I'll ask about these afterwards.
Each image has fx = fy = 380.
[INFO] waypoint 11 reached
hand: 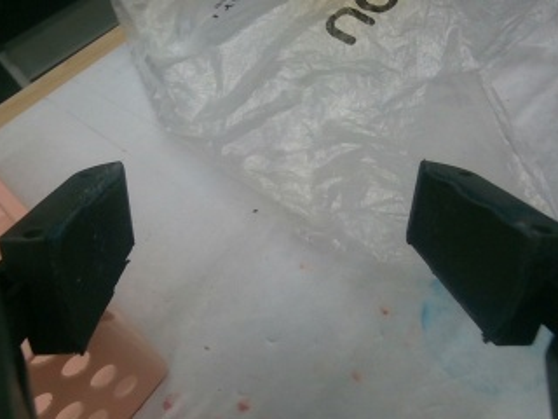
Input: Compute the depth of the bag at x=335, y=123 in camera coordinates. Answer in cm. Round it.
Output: 24cm
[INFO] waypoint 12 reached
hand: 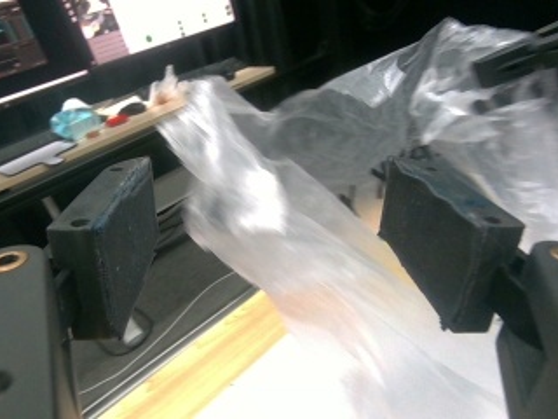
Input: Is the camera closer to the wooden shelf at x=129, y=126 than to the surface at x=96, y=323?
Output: no
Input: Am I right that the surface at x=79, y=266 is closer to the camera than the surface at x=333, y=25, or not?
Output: yes
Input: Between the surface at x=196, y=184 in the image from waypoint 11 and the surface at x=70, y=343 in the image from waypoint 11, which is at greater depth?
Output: the surface at x=196, y=184 in the image from waypoint 11
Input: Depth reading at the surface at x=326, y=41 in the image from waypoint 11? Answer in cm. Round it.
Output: 29cm
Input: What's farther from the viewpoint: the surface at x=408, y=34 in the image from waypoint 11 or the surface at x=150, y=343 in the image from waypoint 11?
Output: the surface at x=408, y=34 in the image from waypoint 11
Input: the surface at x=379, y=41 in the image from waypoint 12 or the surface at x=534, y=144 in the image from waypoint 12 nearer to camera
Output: the surface at x=534, y=144 in the image from waypoint 12
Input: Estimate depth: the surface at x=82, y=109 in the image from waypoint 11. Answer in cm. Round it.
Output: 31cm
